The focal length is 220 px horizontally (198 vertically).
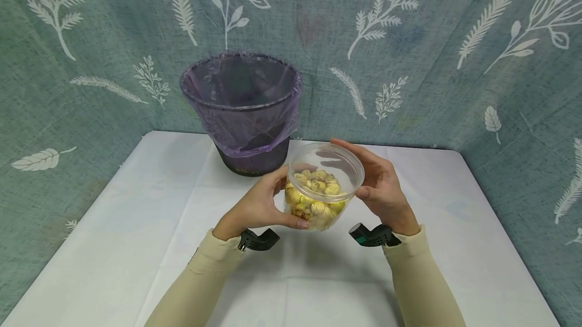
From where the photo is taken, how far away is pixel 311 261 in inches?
18.20

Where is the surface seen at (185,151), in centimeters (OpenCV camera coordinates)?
(-33.8, -3.6, 64.0)

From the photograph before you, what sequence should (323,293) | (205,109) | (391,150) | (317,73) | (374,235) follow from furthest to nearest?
(391,150)
(317,73)
(323,293)
(205,109)
(374,235)

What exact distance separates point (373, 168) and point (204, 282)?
0.309 metres

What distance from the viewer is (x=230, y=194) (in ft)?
1.823

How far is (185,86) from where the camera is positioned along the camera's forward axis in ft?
1.318

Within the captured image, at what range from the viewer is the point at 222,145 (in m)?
0.475

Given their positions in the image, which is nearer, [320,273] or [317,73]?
[320,273]

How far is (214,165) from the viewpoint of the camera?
2.015 feet

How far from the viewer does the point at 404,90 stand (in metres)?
0.581

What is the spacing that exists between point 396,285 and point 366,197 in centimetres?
20.4

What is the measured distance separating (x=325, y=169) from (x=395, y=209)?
0.125 m

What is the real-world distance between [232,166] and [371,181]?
37.8cm

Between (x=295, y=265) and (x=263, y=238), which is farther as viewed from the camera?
(x=295, y=265)

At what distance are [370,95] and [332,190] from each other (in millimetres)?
412

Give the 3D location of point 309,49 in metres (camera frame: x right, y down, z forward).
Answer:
(0.018, -0.299, 0.524)

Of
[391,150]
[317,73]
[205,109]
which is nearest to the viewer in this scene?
[205,109]

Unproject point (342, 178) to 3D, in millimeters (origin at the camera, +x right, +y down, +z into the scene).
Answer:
(67, 29, 367)

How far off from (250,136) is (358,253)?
1.207 feet

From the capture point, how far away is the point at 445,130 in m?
0.669

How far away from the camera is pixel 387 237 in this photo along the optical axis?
0.338 meters

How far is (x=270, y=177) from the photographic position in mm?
339
